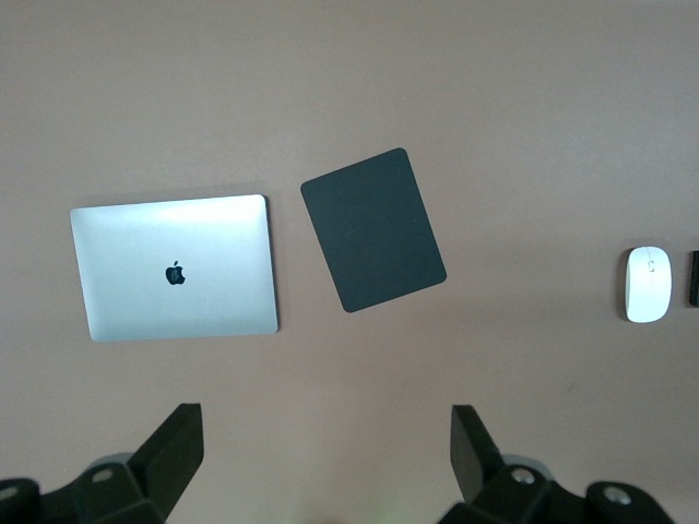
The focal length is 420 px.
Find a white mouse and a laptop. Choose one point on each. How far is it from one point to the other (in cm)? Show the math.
White mouse: at (649, 275), depth ≈ 59.8 cm
Laptop: at (173, 270), depth ≈ 64.5 cm
Offset in the image plane ≈ 69.8 cm
Depth offset = 64.5 − 59.8 = 4.7 cm
Distance = √(offset in the image plane² + depth offset²) = √(69.8² + 4.7²) = 70.0 cm
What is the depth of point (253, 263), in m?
0.636
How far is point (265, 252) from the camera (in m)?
0.632
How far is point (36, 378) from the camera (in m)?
0.694
